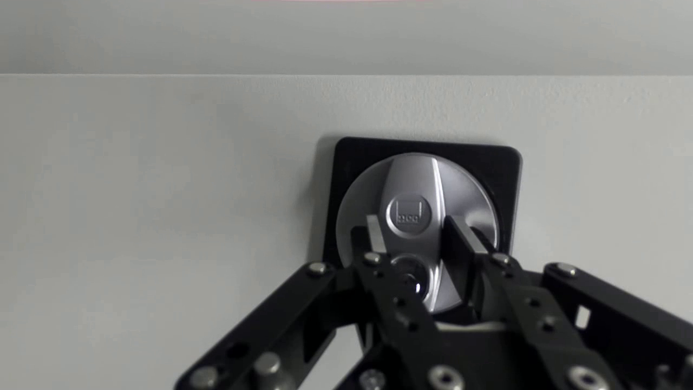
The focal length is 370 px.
Of the surface at [403, 330] and the silver handle at pixel [411, 213], the shallower in depth is the surface at [403, 330].
The estimated distance from the silver handle at pixel [411, 213] to the surface at [403, 330] is 90 millimetres.
For the surface at [592, 236] versus the surface at [347, 284], closer to the camera is the surface at [347, 284].
